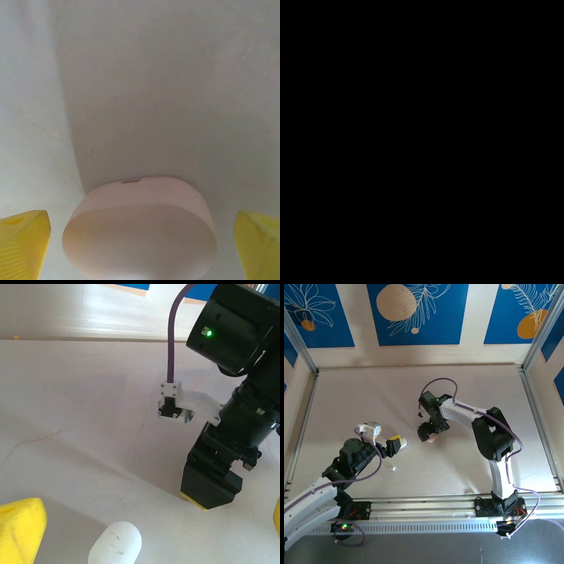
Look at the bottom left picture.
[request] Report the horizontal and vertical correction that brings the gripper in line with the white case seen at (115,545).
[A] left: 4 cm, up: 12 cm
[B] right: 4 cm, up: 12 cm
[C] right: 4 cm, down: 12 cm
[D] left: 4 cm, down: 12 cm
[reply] D
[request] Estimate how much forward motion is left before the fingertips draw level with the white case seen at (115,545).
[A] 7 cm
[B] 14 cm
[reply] A
